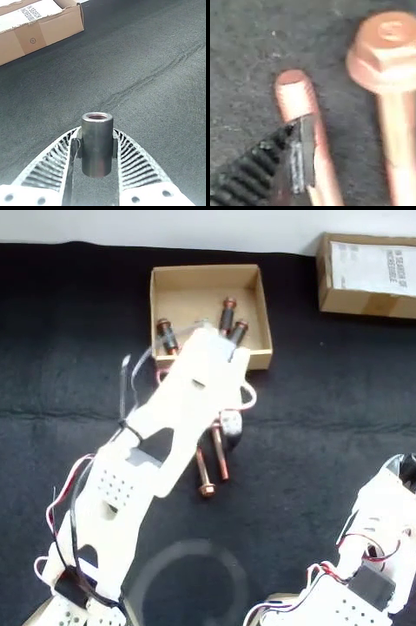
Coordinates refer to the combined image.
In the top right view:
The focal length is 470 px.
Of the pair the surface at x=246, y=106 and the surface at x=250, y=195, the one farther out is the surface at x=246, y=106.
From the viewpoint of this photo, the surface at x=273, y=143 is 12cm away.
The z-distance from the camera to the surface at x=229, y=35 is 11cm.
